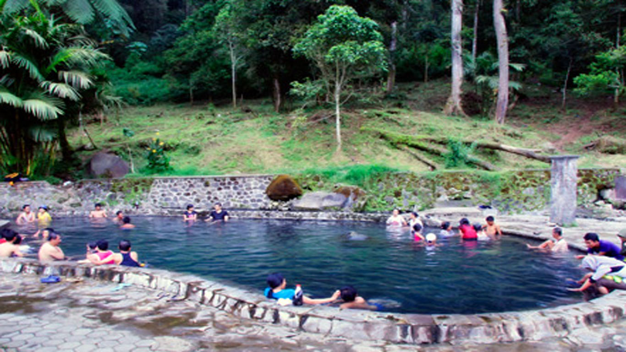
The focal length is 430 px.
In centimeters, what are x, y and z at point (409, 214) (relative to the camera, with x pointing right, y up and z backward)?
(306, -122, -1352)

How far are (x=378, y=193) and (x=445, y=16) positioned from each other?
2651 centimetres

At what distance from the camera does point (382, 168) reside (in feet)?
50.9

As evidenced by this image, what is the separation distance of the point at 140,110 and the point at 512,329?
1240 inches

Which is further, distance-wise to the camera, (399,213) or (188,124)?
(188,124)

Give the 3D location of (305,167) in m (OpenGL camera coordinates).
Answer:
(-0.34, 0.40, -18.94)

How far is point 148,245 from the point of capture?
34.7 feet

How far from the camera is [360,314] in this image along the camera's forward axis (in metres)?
4.48

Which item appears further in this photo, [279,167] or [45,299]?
[279,167]

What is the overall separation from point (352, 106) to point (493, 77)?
342 inches

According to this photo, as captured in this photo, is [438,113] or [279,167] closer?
[279,167]

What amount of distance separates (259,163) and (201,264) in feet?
37.9

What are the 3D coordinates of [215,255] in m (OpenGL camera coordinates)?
(-2.15, -1.75, -9.38)

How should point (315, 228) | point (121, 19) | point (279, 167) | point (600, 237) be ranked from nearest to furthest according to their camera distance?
point (600, 237) < point (315, 228) < point (279, 167) < point (121, 19)

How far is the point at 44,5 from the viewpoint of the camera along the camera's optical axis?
21359 mm

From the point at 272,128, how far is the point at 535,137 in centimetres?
1354

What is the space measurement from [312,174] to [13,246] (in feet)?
32.4

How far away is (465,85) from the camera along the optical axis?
104 feet

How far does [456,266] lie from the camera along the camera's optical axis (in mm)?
8039

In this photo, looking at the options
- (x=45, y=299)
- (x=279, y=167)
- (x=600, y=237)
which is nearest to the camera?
(x=45, y=299)

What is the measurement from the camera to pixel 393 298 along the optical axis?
6.24m

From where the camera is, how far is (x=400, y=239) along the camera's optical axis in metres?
10.7

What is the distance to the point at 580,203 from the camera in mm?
13594
